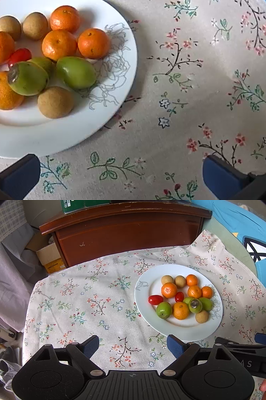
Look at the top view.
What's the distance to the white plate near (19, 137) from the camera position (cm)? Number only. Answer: 19.9
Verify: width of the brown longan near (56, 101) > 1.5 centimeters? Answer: Yes
